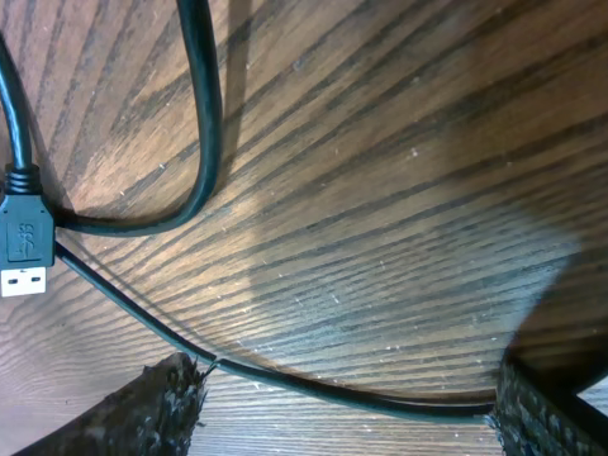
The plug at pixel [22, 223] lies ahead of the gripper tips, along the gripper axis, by 4.5 cm.
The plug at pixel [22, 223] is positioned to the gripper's left.
